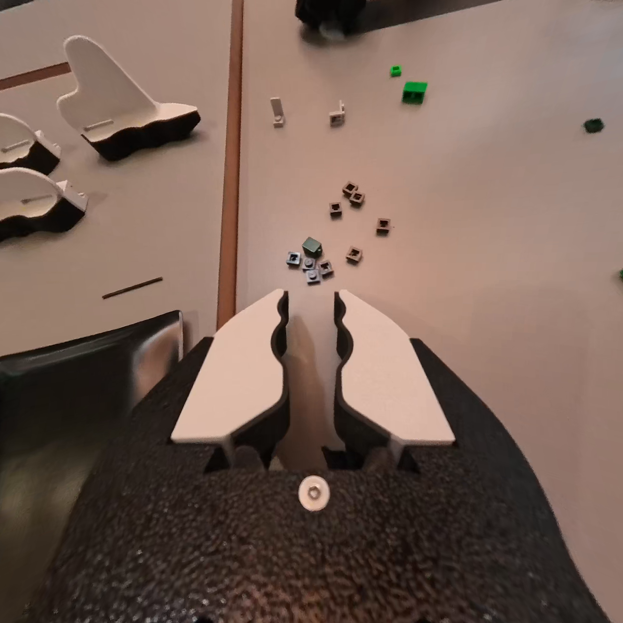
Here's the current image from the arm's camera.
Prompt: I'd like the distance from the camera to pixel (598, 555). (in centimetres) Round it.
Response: 10

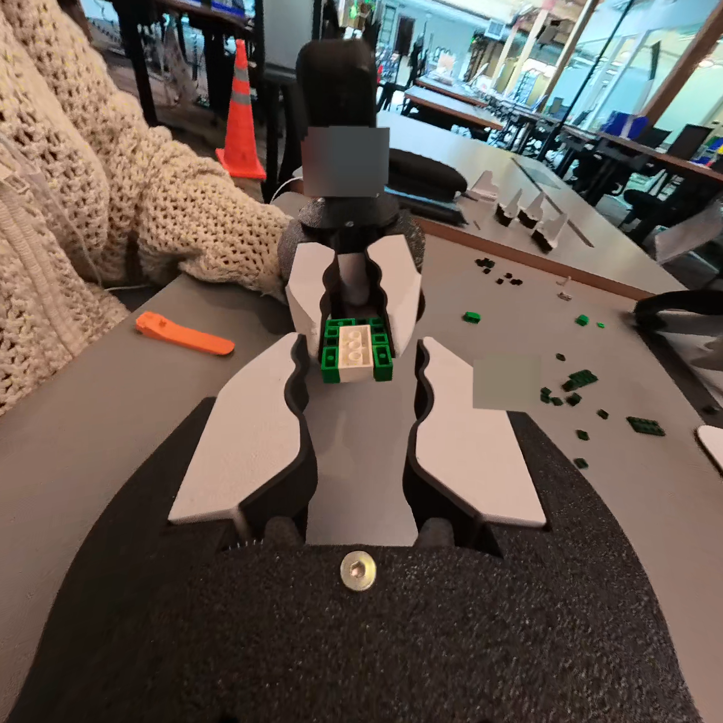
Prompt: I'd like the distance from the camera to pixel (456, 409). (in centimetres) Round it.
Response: 9

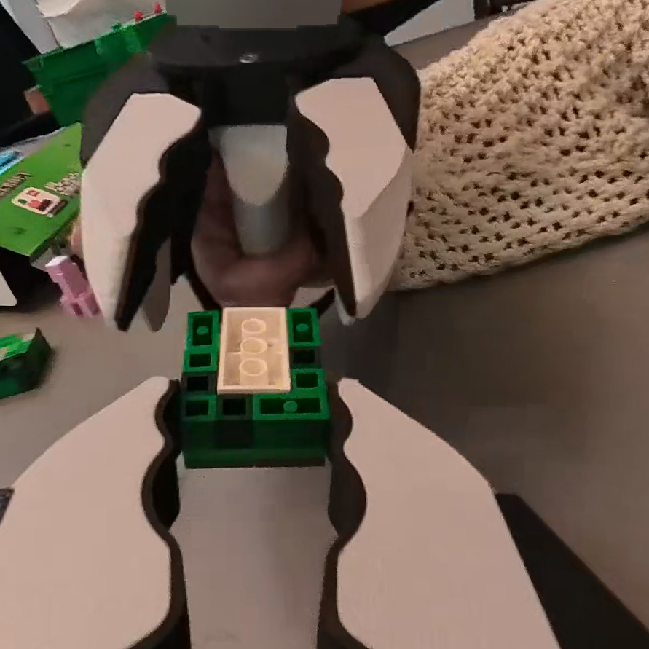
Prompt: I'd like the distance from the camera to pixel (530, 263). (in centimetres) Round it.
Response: 32

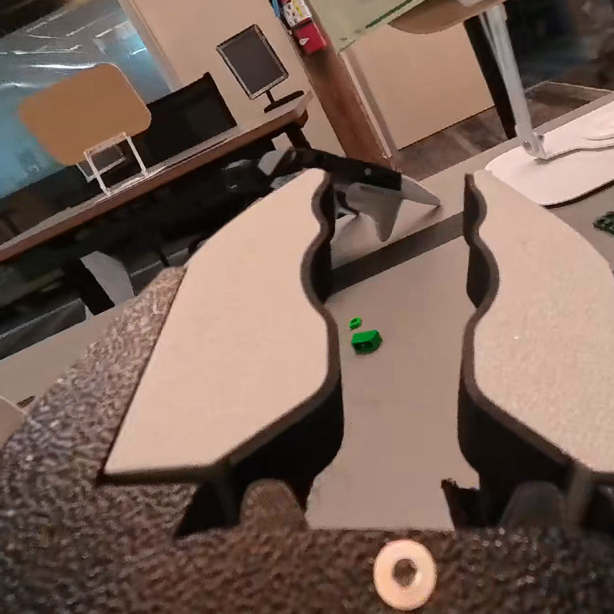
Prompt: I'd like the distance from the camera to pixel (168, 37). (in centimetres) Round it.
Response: 348

